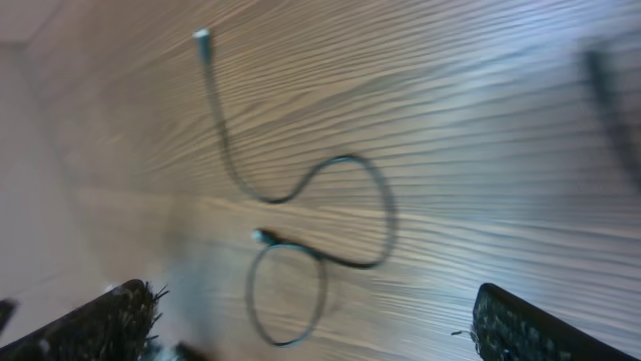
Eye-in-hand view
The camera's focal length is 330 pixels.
Query: How far away from the viewer does the spot at pixel (207,97) sit in centimetres?
Result: 41.7
Query: which one is more distant the spot at pixel (16,228) or the spot at pixel (203,215)
Result: spot at pixel (16,228)
Query: between the spot at pixel (133,85) and the spot at pixel (215,101) which is further from camera
Result: spot at pixel (133,85)
